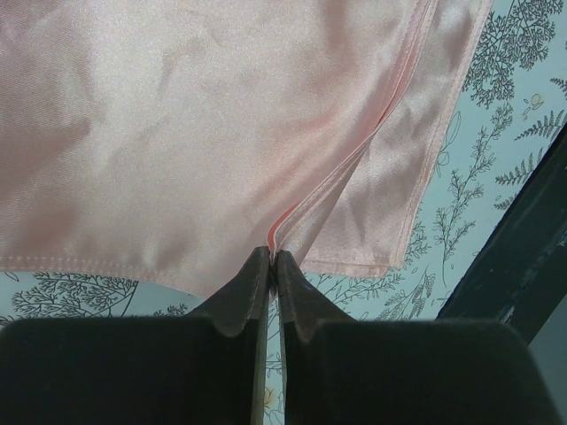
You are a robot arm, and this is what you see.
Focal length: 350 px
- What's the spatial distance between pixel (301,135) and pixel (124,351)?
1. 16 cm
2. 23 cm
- 1
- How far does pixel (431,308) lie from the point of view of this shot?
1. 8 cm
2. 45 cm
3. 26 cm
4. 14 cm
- 3
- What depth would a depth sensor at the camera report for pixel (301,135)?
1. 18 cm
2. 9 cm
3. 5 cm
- 1
